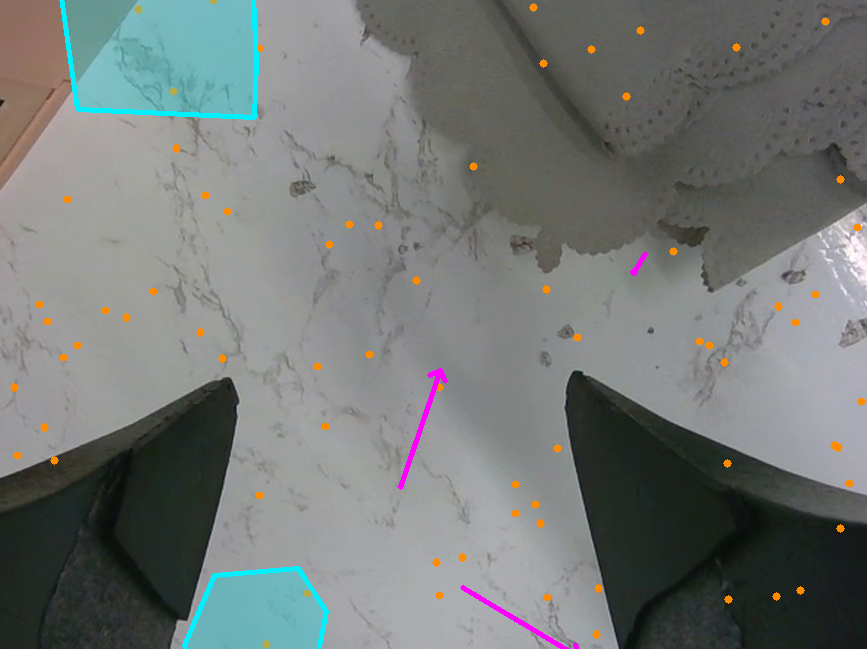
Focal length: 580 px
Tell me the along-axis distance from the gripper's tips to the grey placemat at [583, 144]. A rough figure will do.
0.07 meters

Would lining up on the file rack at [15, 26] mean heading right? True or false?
False

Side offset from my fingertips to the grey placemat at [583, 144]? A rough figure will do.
0.06 meters right

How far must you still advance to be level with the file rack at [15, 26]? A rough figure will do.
0.12 meters

